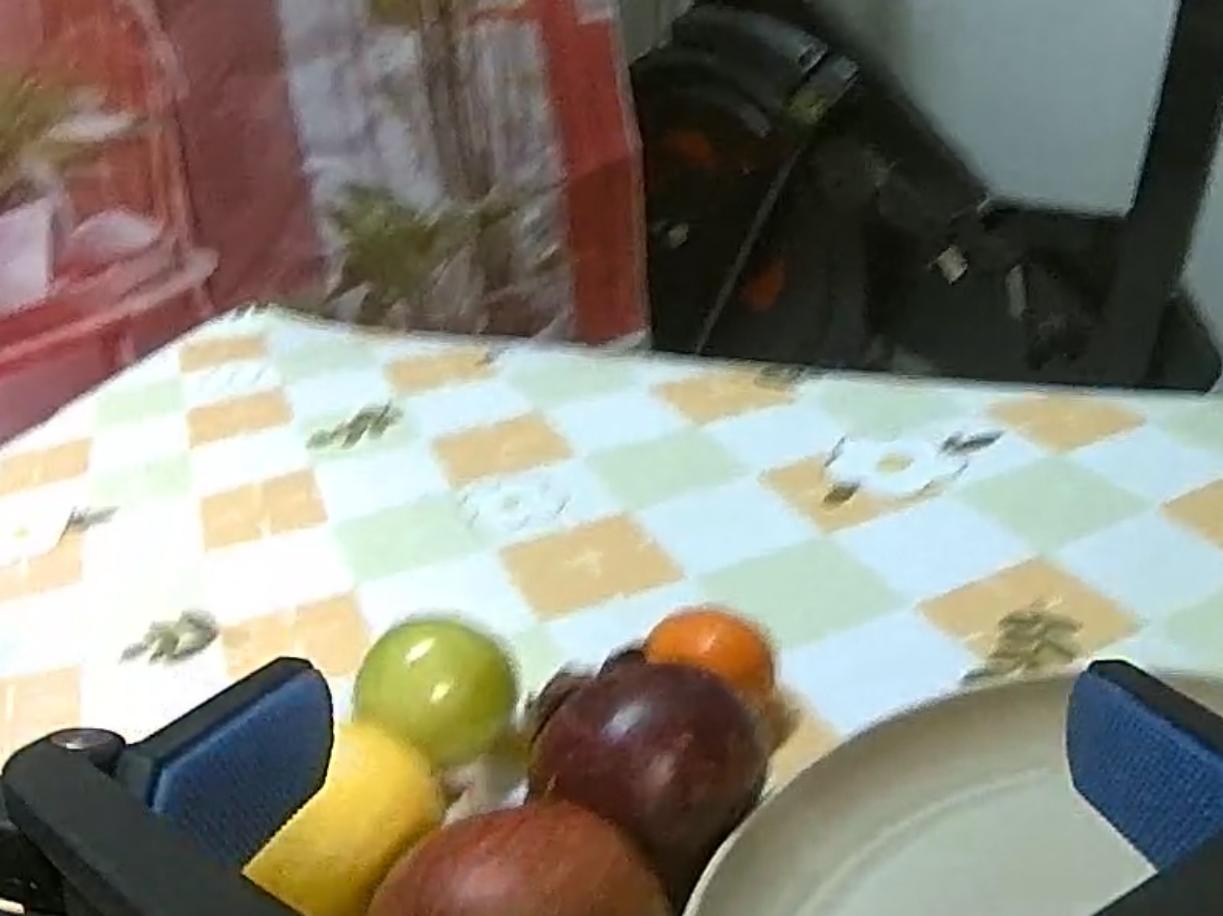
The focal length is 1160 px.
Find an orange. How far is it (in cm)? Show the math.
Location: (721, 634)
Edges: (662, 622), (774, 672)
Apparent span = sqrt((774 - 662)**2 + (672 - 622)**2) = 123 px
True span ~ 3.6 cm
Distance from the camera = focal length * true span / apparent span = 1160 * 3.6 / 123 = 34.0 cm
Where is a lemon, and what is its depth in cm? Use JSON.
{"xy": [377, 802], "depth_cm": 25.2}
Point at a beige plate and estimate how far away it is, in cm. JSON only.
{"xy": [937, 843], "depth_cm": 27.2}
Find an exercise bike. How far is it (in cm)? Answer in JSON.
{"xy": [817, 220], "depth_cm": 128.0}
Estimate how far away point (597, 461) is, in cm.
49.4
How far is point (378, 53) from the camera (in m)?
1.08
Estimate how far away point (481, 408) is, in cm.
55.5
